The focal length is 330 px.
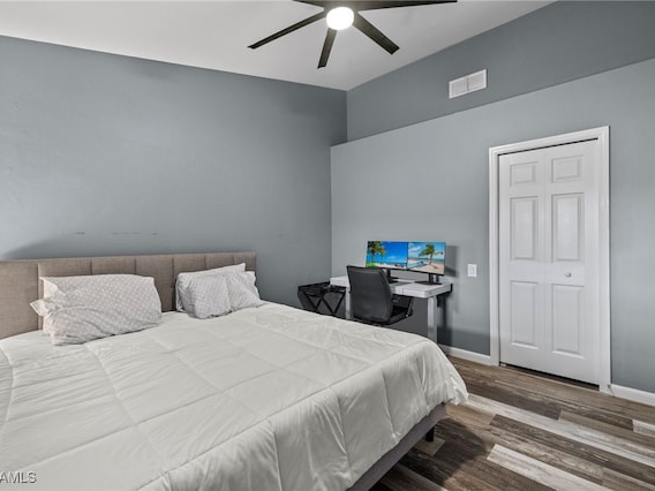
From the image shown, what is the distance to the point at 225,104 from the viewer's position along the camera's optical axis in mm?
3515

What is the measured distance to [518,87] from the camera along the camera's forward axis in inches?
129

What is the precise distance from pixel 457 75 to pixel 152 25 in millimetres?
3027

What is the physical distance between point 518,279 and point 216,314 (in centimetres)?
276

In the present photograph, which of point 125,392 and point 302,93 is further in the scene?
point 302,93

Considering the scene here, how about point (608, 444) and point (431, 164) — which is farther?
point (431, 164)

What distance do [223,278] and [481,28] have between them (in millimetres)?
3537

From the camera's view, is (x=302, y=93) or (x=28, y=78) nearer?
(x=28, y=78)

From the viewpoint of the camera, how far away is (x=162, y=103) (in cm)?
309

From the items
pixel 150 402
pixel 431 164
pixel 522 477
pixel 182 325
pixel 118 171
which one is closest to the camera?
pixel 150 402

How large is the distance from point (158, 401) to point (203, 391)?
165 millimetres

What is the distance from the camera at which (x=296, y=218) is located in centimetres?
422

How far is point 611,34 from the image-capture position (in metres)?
2.79

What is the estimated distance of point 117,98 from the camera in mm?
2842

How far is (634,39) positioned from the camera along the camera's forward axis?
2.70 m

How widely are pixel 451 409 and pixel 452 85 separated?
328 cm

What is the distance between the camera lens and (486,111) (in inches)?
128

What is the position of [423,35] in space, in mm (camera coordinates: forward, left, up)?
(3394, -986, 2159)

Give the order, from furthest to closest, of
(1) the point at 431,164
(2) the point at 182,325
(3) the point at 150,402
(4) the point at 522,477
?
(1) the point at 431,164, (2) the point at 182,325, (4) the point at 522,477, (3) the point at 150,402

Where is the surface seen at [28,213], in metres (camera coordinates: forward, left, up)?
(2.48, 2.26, 0.24)

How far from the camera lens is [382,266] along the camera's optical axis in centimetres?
389

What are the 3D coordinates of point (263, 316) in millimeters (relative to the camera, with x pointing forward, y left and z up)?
(2602, 506, -559)

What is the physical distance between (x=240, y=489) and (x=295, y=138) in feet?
12.4
